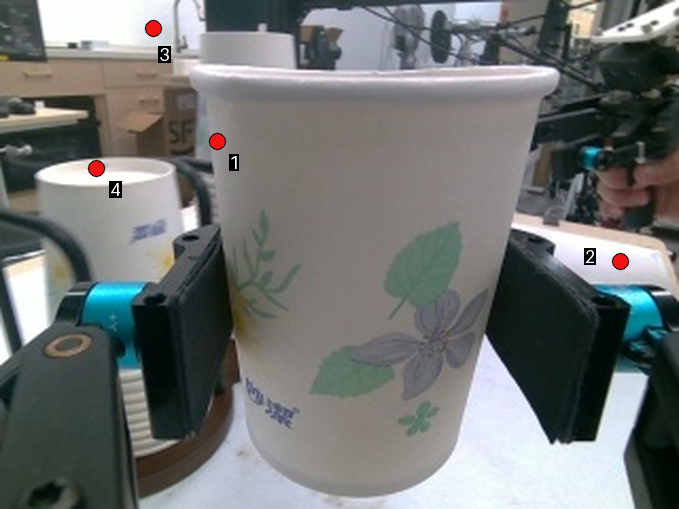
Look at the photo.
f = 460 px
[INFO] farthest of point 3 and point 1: point 3
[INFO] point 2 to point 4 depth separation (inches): 11.9
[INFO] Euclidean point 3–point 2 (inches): 129.6
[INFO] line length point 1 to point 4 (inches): 5.9
